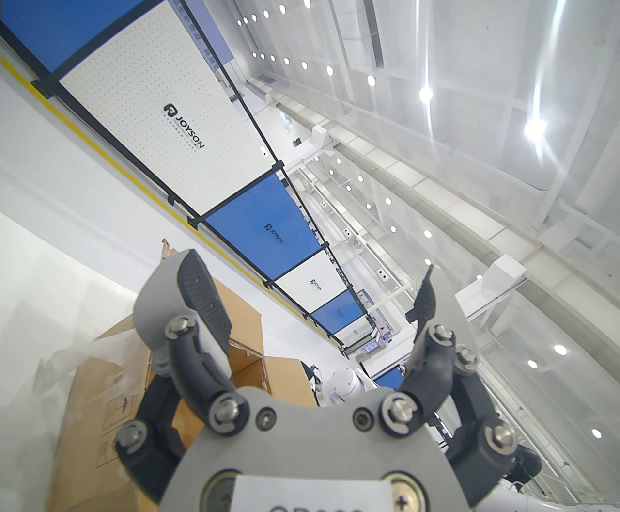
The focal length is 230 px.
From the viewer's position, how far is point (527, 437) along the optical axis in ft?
18.142

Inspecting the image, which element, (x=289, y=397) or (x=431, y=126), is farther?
(x=431, y=126)

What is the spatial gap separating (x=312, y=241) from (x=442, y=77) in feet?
16.839

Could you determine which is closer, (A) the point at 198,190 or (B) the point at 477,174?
(A) the point at 198,190

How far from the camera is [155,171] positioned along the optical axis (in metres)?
2.051

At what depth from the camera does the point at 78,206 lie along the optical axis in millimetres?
1250

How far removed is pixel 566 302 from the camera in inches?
186.67

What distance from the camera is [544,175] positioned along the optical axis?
15.104ft

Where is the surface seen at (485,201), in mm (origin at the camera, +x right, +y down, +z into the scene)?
(4625, -1471, 6168)

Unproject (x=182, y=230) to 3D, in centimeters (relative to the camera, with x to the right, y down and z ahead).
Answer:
(-130.4, -25.2, 222.1)

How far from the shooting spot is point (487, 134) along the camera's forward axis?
16.661 ft

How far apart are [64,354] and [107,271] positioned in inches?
44.67

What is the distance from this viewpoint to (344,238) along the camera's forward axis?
7987 millimetres

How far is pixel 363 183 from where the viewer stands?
341.10 inches

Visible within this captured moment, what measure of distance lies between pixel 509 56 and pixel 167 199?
6.105 metres

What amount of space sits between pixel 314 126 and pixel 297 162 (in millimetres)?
1587

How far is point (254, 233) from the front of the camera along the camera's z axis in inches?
115.68

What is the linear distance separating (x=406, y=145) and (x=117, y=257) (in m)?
7.867

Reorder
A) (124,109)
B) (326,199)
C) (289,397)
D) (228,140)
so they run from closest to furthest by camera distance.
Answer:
(289,397) < (124,109) < (228,140) < (326,199)

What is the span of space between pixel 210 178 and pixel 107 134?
84.7 cm

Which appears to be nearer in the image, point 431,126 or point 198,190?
point 198,190

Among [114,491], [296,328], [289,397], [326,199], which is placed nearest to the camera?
[114,491]

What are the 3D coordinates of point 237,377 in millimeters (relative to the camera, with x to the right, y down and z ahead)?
(-192, 299, 558)
